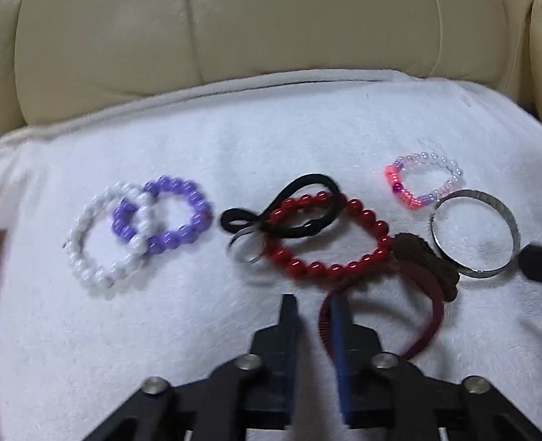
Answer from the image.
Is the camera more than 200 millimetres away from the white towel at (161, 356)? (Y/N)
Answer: N.
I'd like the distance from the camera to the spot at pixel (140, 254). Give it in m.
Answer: Roughly 0.148 metres.
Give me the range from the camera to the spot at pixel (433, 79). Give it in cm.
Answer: Roughly 29.2 centimetres.
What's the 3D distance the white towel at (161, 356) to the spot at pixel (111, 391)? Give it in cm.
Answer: Roughly 3.2 centimetres.
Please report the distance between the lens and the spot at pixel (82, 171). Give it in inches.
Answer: Roughly 8.0 inches.
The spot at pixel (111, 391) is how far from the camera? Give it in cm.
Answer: Roughly 10.9 centimetres.
